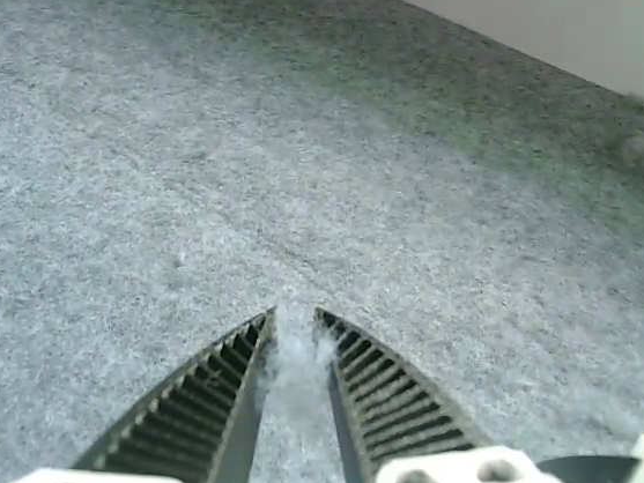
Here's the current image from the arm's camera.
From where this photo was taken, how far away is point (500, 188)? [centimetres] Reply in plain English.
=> The estimated depth of point (500, 188) from the camera is 32.3 cm.
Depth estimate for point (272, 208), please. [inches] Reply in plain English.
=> Measured from the camera, point (272, 208) is 10.9 in away.
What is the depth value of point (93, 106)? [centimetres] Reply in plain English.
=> The range from the camera to point (93, 106) is 30.7 cm.
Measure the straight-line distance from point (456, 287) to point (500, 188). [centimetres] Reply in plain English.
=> Going straight from point (456, 287) to point (500, 188) covers 9.1 cm.
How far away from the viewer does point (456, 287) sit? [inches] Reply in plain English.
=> Point (456, 287) lies at roughly 10.3 in from the camera.
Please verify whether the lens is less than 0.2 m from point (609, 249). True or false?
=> False
